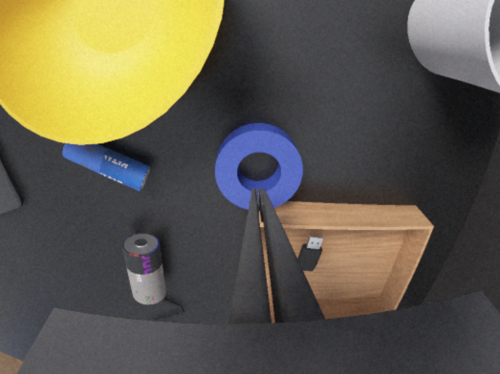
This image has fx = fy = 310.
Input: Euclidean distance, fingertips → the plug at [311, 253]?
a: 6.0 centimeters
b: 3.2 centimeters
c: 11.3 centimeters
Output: c
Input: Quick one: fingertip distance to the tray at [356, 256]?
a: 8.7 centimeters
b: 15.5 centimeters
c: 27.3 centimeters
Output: b
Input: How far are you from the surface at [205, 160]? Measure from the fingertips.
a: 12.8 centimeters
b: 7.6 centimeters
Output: b
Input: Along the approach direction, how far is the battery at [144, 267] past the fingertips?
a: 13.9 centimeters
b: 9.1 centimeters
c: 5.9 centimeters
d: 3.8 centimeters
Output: d
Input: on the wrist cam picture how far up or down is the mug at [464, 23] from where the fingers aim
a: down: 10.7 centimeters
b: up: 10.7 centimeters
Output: b
